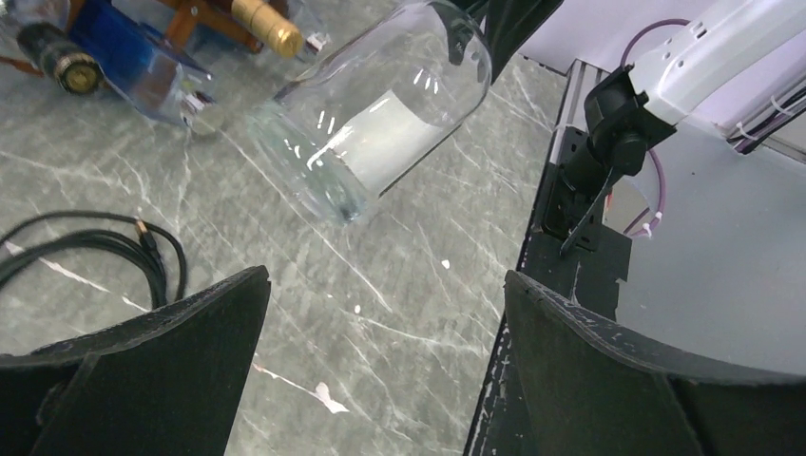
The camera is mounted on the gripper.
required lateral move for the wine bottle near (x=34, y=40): Left
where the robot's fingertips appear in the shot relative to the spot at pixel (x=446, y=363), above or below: Above
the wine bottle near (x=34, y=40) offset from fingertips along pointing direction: 19cm
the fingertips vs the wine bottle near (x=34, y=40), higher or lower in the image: Lower
